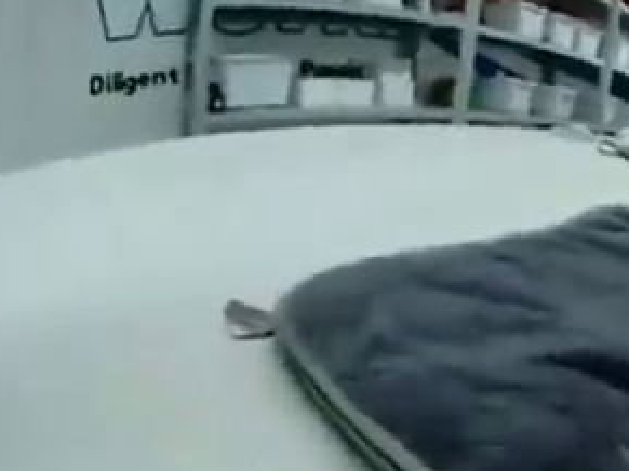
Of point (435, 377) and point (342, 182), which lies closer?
point (435, 377)

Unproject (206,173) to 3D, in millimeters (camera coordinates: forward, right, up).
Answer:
(651, -160, 89)

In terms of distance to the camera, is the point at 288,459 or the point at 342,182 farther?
the point at 342,182

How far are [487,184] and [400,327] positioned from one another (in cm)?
45.1

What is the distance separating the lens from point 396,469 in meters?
0.139

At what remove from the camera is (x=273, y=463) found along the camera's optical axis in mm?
158

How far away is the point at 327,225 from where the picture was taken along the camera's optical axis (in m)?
0.414

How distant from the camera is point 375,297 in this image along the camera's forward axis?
21.9 centimetres

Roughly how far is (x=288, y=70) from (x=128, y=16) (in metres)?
1.090

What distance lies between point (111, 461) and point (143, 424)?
0.025 metres

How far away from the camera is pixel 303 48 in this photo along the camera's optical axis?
9.662ft

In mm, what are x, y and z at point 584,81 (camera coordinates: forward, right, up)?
(3775, 2519, 1626)

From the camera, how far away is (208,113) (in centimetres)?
247.1

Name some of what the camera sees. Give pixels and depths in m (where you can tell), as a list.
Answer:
- white table [42,359]
- folded grey towel [528,359]: 0.155 m

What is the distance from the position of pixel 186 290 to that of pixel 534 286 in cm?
21.8

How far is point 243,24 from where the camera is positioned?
2733 millimetres

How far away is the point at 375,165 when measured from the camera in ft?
2.279

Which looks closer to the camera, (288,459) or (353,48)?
(288,459)
